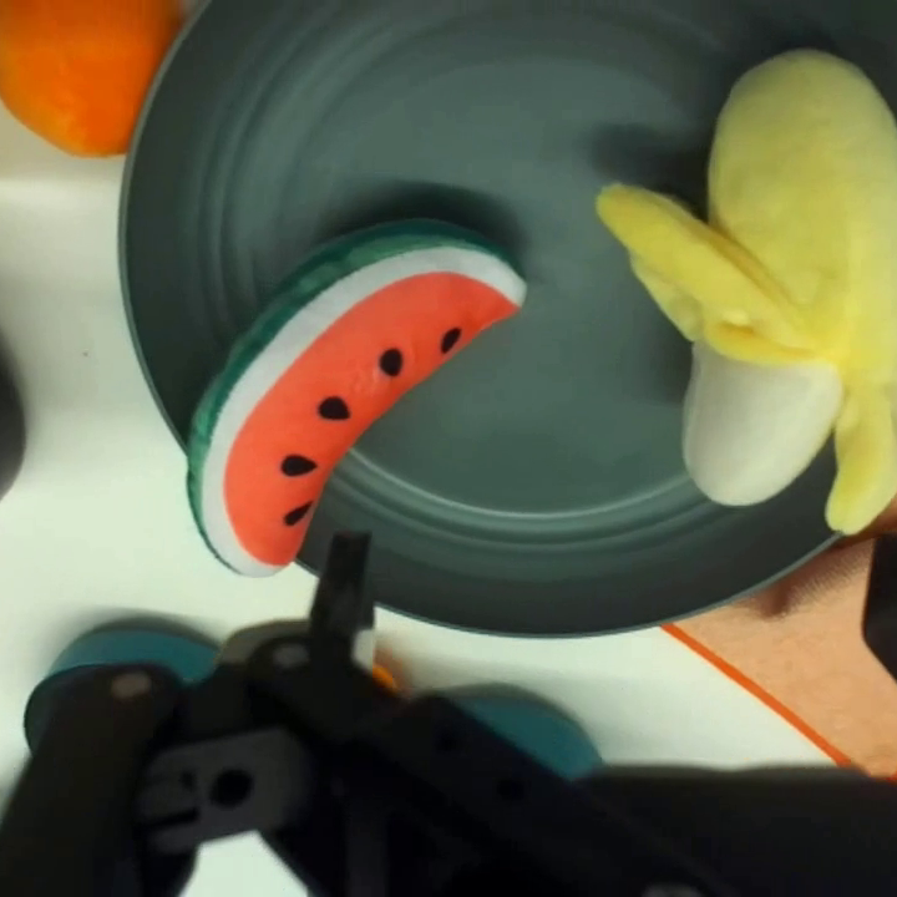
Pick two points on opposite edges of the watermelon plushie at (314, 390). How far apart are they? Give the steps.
Real size ≈ 12.3 cm
Edges: (197, 521), (459, 230)
Apparent size = √((459 − 197)² + (521 − 230)²) = 392 px
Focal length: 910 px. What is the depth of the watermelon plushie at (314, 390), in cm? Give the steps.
Depth = focal length × real size / apparent size = 910 × 12.3 / 392 = 28.6 cm
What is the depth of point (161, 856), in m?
0.105
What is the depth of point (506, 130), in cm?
27.5
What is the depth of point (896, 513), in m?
0.325
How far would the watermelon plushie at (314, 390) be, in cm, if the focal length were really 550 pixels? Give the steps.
Depth = focal length × real size / apparent size = 550 × 12.3 / 392 = 17.3 cm
